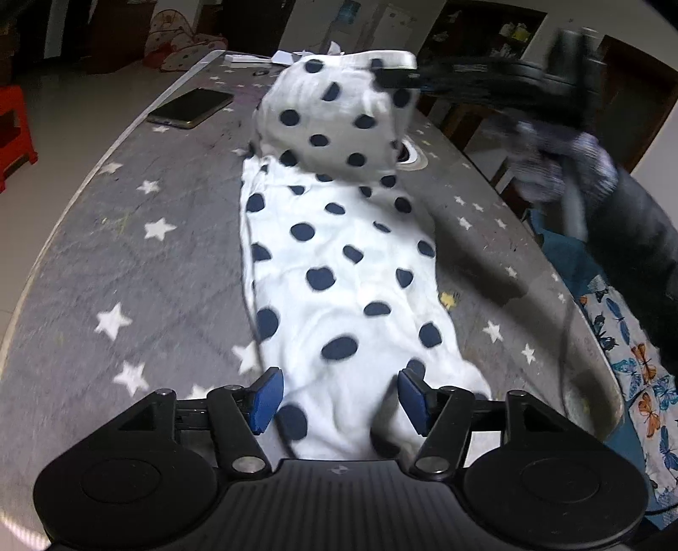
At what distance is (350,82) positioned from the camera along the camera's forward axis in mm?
235

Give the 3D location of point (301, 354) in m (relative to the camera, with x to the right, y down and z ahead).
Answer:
(-0.023, 0.033, 0.181)

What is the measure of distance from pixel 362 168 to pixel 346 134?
4.5 centimetres

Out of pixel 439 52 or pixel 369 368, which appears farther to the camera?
pixel 439 52

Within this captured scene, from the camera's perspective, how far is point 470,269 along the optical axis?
1.144 feet

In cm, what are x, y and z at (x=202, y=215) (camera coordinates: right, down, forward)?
(-11.8, -7.1, 24.5)

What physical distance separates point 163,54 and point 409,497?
3.849 m

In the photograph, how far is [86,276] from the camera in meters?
0.169

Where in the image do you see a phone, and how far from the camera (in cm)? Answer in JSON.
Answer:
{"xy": [191, 108], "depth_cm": 35.6}

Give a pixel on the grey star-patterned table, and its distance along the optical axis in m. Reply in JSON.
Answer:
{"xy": [127, 254], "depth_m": 0.194}

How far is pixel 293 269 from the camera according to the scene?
0.225 metres

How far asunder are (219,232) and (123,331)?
11.5 cm

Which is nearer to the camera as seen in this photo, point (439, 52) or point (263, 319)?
point (263, 319)

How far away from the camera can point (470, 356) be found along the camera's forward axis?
259 mm

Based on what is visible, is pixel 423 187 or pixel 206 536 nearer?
pixel 206 536

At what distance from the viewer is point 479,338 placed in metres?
0.279

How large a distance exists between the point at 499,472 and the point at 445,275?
0.939ft

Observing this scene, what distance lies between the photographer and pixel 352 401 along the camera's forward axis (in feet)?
0.546

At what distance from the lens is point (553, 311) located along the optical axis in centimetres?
38.1
